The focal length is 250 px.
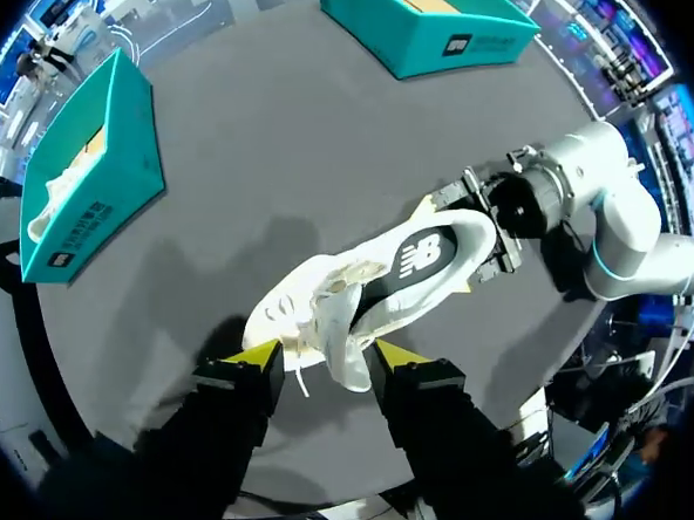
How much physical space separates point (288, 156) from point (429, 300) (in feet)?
0.83

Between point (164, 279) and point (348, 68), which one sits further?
point (348, 68)

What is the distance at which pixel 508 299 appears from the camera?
0.32m

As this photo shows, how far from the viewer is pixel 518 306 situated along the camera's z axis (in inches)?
12.44

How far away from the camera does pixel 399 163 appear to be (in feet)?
1.04

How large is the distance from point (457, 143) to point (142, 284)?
1.757ft

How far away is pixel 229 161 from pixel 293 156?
9.6 cm

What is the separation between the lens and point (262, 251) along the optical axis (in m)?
0.30

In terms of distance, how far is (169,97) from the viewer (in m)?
0.30

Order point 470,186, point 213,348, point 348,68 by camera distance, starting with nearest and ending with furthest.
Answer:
point 470,186
point 213,348
point 348,68

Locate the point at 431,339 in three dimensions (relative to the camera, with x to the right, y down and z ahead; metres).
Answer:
(0.114, 0.106, 0.307)

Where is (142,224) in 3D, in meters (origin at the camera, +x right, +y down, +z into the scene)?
(-0.324, -0.054, 0.292)

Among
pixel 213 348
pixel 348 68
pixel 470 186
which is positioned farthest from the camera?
pixel 348 68

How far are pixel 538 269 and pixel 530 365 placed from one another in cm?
16.6

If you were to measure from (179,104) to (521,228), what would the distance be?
1.794ft

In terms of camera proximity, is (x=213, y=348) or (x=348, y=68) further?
(x=348, y=68)

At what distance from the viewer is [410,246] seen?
0.27m

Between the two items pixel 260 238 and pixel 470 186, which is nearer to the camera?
pixel 470 186

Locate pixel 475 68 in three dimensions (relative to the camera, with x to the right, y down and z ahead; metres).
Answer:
(0.264, -0.381, 0.337)

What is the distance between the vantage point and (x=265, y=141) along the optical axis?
1.013 feet

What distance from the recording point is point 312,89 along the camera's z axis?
12.43 inches

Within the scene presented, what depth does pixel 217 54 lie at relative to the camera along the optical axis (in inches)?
12.26

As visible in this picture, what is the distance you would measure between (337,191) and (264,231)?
0.11 m
